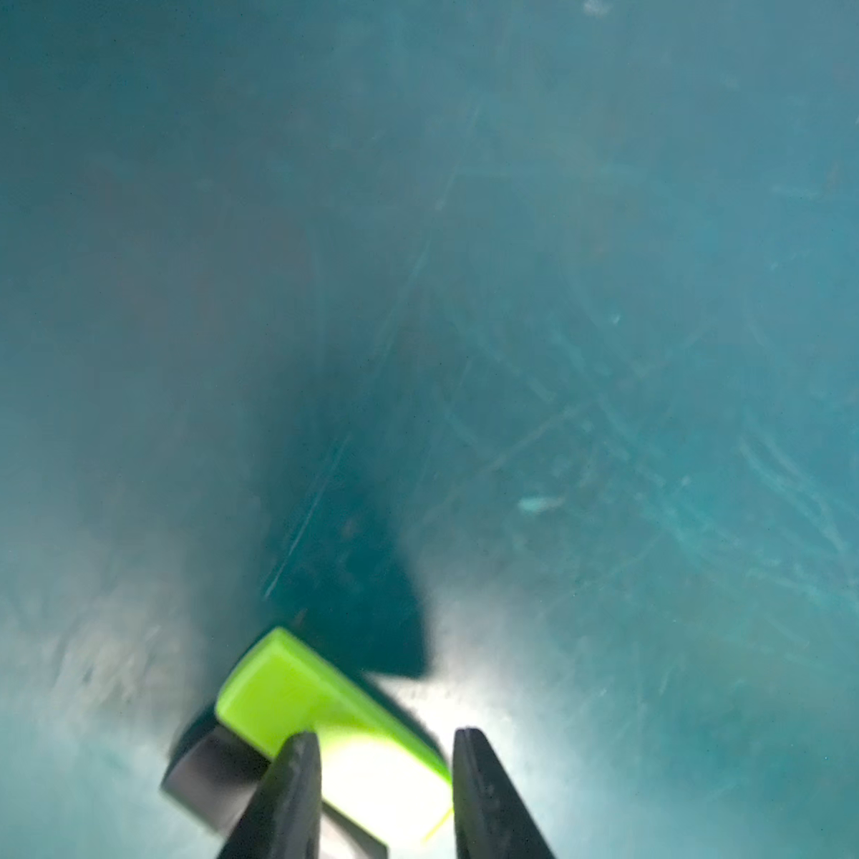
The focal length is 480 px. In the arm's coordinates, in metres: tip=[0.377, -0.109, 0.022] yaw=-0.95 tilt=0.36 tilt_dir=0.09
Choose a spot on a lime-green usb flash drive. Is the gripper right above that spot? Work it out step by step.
Lime-green usb flash drive: pixel (305, 699)
Spot straight below the gripper: (382, 685)
Offset right in the picture ≈ -0.016 m
Offset up in the picture ≈ 0.003 m
Picture right, in the arm's axes = (cos(yaw), sin(yaw)) = (cos(-0.95), sin(-0.95)) = (0.582, -0.813)
Picture up, in the arm's axes = (-sin(yaw), cos(yaw)) = (0.813, 0.582)
Move = offset right × picture right + offset up × picture up = -0.016 × (0.582, -0.813) + 0.003 × (0.813, 0.582) = (-0.007, 0.015) m
Target = tip + move = (0.377, -0.109) + (-0.007, 0.015) = (0.370, -0.094) m
Length of the move = √((-0.007)² + 0.015²) = 0.017 m
Lined up (within 0.02 m)? 0.017 < 0.02, so yes
